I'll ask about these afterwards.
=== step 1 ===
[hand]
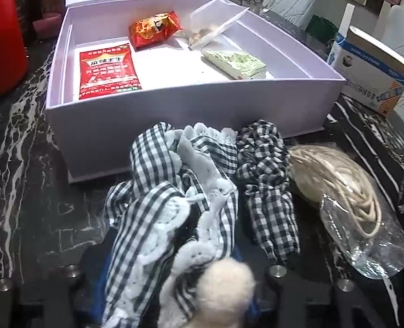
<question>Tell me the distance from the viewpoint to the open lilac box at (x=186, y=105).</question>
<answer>12.8 cm</answer>
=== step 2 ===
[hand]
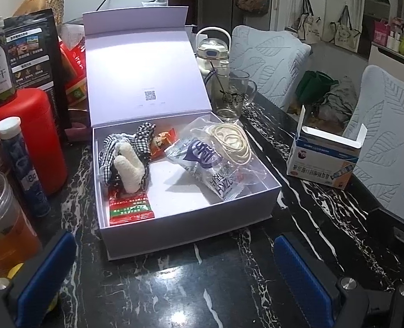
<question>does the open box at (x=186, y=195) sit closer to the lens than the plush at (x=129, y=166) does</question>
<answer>no</answer>
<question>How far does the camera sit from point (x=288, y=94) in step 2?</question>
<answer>66.4 cm</answer>
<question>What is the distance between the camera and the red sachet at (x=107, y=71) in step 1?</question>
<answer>19.6 cm</answer>
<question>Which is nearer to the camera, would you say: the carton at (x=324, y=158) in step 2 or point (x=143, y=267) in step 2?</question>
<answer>point (x=143, y=267) in step 2</answer>
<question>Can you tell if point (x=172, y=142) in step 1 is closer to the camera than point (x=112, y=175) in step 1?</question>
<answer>yes</answer>
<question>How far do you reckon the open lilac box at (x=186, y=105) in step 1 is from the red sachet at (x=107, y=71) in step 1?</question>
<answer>11.7 cm</answer>
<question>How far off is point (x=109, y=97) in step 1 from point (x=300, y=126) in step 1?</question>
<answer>15.3 cm</answer>
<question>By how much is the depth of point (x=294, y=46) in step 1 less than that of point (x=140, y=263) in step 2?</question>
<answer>3.8 cm</answer>
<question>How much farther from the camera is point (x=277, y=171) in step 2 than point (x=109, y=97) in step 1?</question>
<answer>30.7 cm</answer>
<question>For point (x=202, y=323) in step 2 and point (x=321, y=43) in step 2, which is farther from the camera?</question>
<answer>point (x=321, y=43) in step 2</answer>
